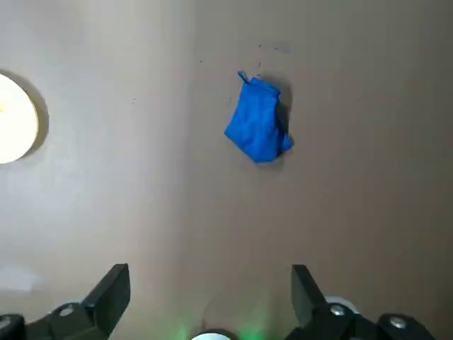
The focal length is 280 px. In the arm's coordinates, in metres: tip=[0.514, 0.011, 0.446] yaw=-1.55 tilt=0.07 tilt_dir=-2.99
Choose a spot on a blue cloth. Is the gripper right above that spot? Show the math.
Blue cloth: at (253, 129)
Where the gripper would land: (222, 157)
Error right in the image ≈ 0.063 m
Error up in the image ≈ 0.062 m
Image right, in the arm's axes = (cos(yaw), sin(yaw)) = (cos(-1.55), sin(-1.55)) = (0.021, -1.000)
Image up, in the arm's axes = (-sin(yaw), cos(yaw)) = (1.000, 0.021)
Move = error right × image right + error up × image up = 0.063 × (0.021, -1.000) + 0.062 × (1.000, 0.021) = (0.063, -0.062) m
Target = tip + move = (0.514, 0.011) + (0.063, -0.062) = (0.577, -0.051) m
Distance to move = √(0.063² + (-0.062)²) = 0.088 m
Lined up (within 0.02 m)? 0.088 ≥ 0.02, so no
